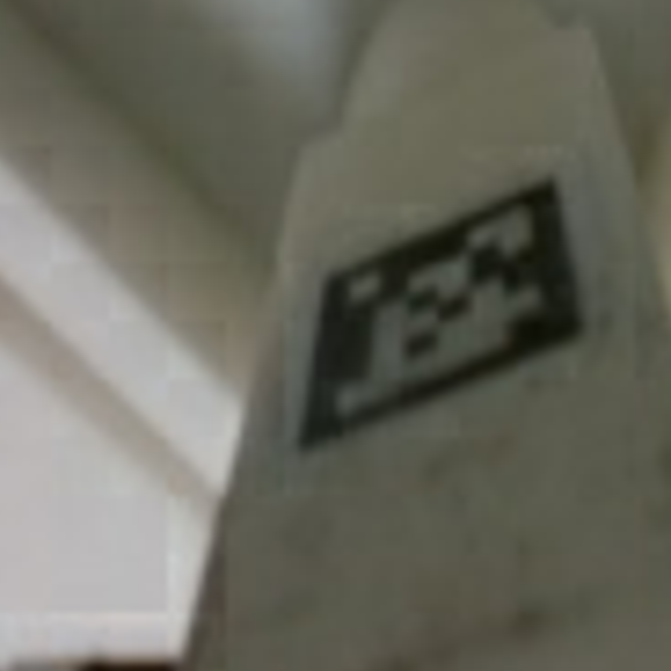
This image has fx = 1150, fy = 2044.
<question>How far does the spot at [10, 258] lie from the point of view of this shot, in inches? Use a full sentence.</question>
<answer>The spot at [10, 258] lies at roughly 4.8 in from the camera.</answer>
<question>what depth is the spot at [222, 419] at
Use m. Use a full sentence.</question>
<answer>In this image, the depth of the spot at [222, 419] is roughly 0.125 m.</answer>
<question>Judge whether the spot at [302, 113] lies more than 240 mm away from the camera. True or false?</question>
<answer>False.</answer>
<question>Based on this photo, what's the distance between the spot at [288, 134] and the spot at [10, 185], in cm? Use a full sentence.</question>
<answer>The 3D distance between the spot at [288, 134] and the spot at [10, 185] comes to 3.6 cm.</answer>
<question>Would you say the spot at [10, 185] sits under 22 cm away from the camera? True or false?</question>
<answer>True.</answer>
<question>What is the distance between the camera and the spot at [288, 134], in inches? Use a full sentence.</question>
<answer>Relative to the camera, the spot at [288, 134] sits at a depth of 5.6 in.</answer>
